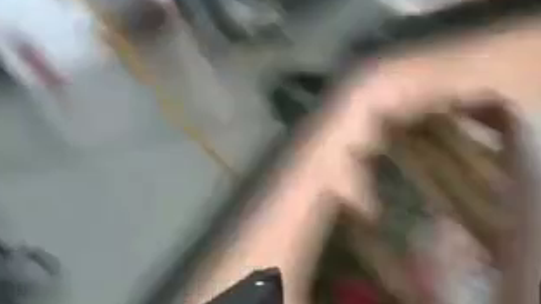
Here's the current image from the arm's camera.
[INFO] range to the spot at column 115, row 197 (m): 3.275
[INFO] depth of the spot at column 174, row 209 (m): 2.735
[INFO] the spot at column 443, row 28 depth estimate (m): 0.578
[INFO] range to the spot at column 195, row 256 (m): 0.418
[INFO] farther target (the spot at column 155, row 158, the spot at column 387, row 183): spot at column 155, row 158
